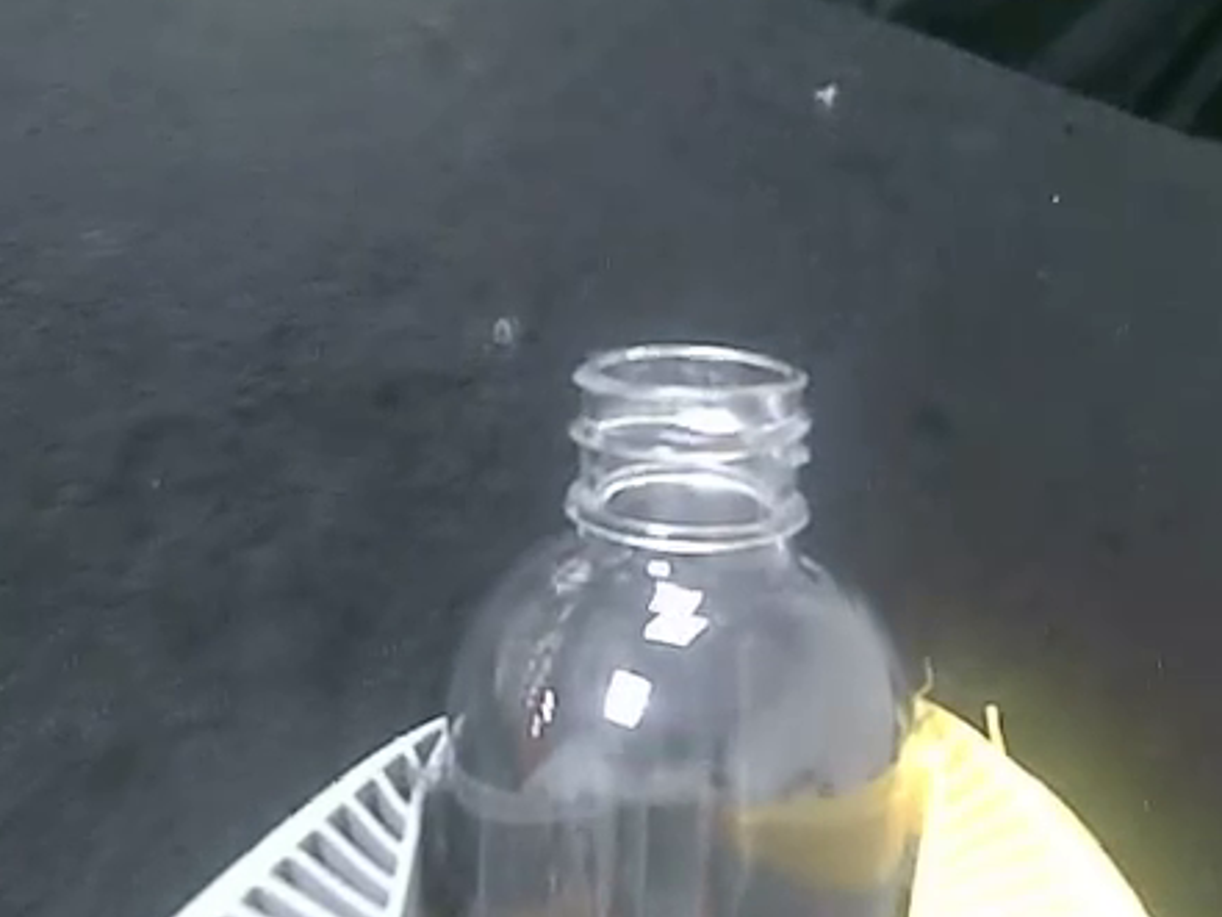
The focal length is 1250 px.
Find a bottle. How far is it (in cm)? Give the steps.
Position in the image: (669, 785)
Edges: (439, 772), (893, 772)
Span in the image = 893 − 439 = 454 px
True span ≈ 3.9 cm
Depth = focal length × true span ÷ span in the image = 1250 × 3.9 ÷ 454 = 10.7 cm
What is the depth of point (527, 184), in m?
0.336
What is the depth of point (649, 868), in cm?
10.0
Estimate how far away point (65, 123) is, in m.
0.328
